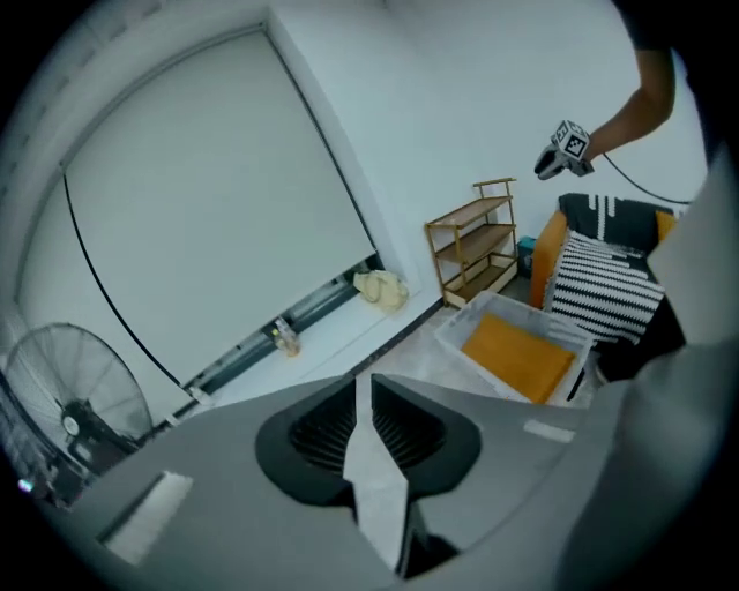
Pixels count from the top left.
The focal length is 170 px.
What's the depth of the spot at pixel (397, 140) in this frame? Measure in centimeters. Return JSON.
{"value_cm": 83.8}
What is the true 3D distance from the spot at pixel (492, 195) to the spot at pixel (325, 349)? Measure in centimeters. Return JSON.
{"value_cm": 176.8}
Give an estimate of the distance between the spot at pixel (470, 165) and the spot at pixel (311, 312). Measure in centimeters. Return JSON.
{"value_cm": 176.2}
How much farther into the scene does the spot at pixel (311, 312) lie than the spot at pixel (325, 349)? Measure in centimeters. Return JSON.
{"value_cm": 28.3}
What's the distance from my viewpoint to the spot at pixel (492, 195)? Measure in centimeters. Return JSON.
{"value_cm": 117.0}
